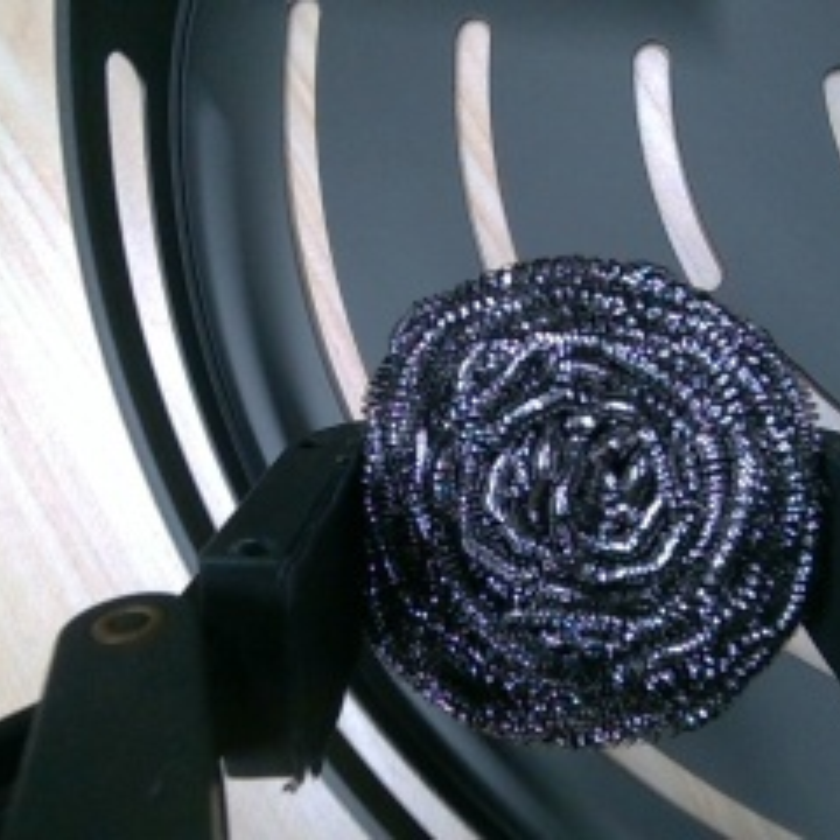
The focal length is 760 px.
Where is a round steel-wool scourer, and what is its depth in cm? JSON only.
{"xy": [593, 491], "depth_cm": 7.2}
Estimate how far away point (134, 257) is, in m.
0.18
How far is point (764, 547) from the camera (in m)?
0.07
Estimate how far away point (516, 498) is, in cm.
7.3
